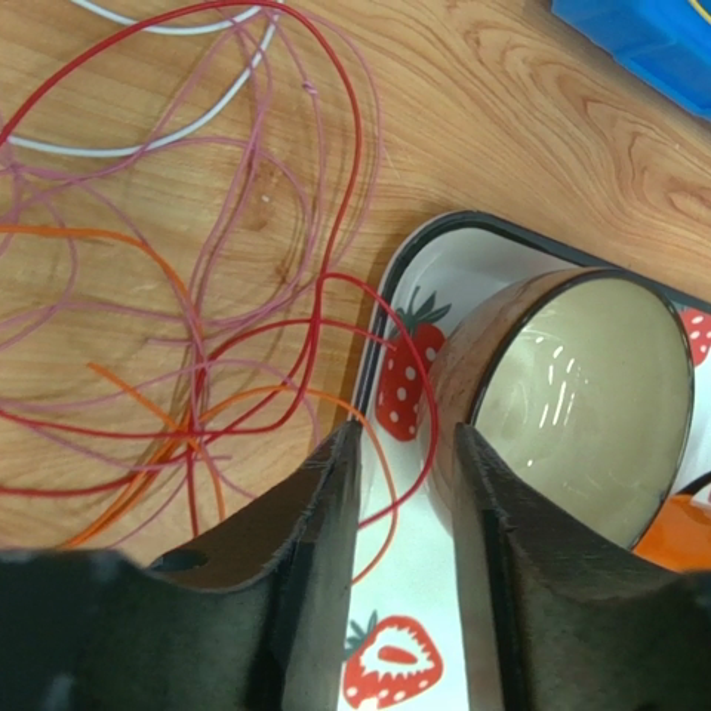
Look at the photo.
Q1. Suppose the picture is rotated 270 degrees counterclockwise. Is the tray at (467, 252) then in the bottom or top half?
[A] top [B] bottom
A1. B

Q2. Say someone nudges the orange mug straight away from the middle of the picture. Would it slide right or left?
[A] right [B] left
A2. A

